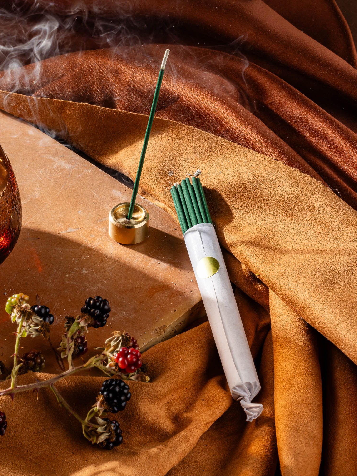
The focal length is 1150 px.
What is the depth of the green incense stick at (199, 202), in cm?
71.2
